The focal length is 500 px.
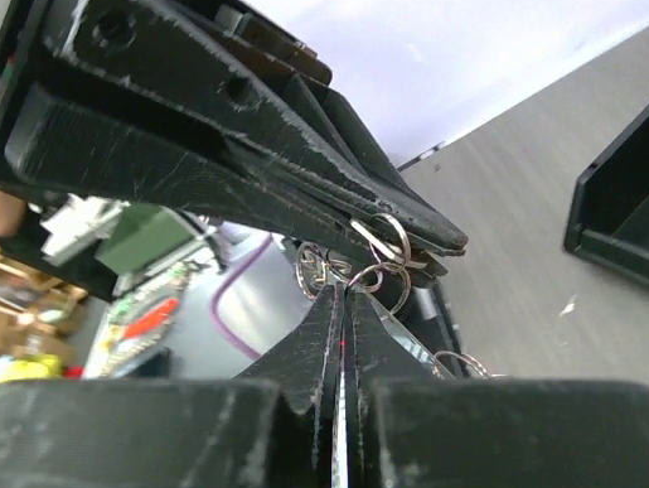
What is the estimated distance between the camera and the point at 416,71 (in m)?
0.670

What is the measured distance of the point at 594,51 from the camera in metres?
0.656

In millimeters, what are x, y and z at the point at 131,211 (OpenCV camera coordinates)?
(-415, -71, 1086)

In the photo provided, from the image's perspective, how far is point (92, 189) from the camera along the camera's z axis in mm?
128

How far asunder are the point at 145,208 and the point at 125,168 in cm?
100.7

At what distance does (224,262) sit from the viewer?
2.593ft

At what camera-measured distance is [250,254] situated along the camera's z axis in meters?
0.768

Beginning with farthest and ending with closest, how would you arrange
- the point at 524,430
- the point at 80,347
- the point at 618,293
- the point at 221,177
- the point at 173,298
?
the point at 80,347, the point at 173,298, the point at 618,293, the point at 221,177, the point at 524,430

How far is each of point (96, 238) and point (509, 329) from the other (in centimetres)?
109.8

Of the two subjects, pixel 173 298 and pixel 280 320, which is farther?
pixel 173 298

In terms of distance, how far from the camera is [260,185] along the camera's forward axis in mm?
141

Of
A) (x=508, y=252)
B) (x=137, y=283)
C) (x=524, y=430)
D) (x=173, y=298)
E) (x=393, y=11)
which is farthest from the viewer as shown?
(x=137, y=283)

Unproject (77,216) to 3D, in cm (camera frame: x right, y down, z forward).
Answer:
(-62.1, -7.0, 127.2)

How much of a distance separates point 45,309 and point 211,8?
341.7 centimetres

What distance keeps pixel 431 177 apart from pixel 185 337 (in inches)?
16.42

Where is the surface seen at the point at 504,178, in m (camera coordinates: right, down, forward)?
(0.208, -0.075, 0.557)

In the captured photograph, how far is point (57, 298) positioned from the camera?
316.8cm

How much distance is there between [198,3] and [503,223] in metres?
0.433

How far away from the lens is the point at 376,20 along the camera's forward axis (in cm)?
62.4

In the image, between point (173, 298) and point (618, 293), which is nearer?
point (618, 293)

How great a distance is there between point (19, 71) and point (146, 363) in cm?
66.7

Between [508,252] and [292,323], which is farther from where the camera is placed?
[508,252]

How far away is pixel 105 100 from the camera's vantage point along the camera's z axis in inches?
5.04
